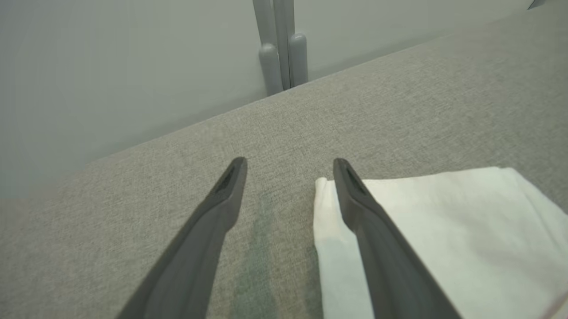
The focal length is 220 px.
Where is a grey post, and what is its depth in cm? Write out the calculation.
Location: (282, 44)
Edges: (260, 47), (306, 42)
Apparent size = √((306 − 260)² + (47 − 42)²) = 46 px
True size ≈ 10.2 cm
Distance from the camera = focal length × true size ÷ apparent size = 220 × 10.2 ÷ 46 = 48.8 cm
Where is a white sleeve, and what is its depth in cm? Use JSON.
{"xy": [443, 230], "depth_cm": 11.5}
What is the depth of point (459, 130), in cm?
14.8
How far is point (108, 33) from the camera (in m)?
0.319
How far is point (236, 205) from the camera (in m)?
0.087
